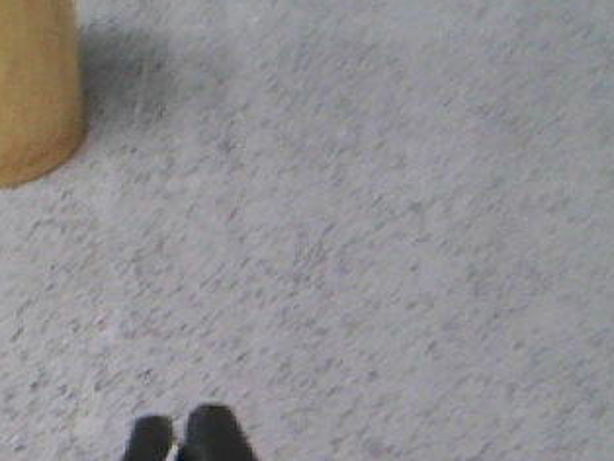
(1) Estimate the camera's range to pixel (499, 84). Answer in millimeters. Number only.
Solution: 467
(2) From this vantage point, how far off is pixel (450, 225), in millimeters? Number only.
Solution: 400
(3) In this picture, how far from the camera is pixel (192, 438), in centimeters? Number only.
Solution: 10.3
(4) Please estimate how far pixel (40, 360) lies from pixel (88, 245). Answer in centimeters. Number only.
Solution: 5.7
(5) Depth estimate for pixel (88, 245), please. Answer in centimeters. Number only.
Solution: 37.2
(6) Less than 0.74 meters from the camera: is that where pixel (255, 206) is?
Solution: Yes.
